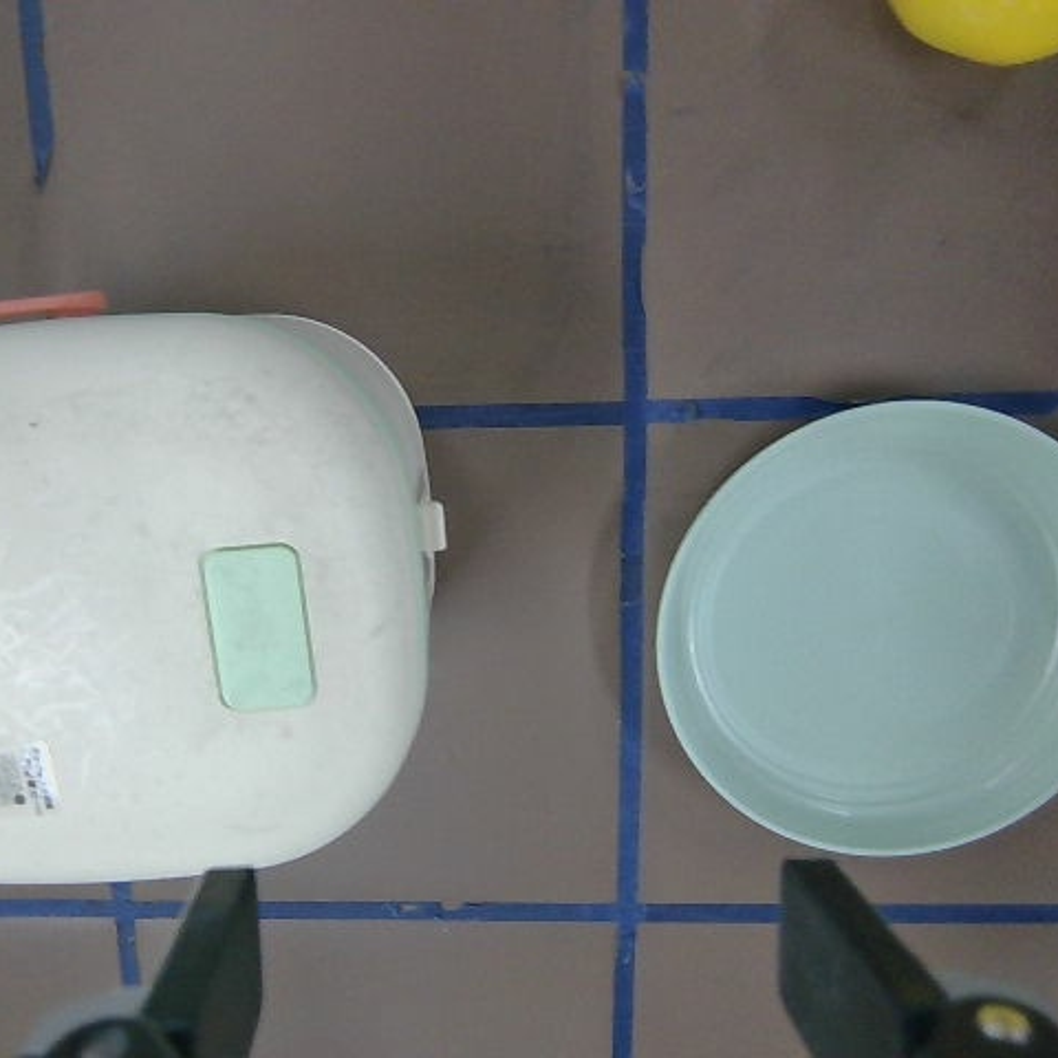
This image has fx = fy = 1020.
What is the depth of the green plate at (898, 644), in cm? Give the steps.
True span ~ 20.0 cm
Opposite edges: (898, 404), (898, 854)
Apparent span = 854 - 404 = 450 px
Depth = focal length * true span / apparent span = 1020 * 20.0 / 450 = 45.3 cm
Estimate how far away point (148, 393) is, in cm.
25.8
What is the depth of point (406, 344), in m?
0.432
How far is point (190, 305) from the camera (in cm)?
43.2
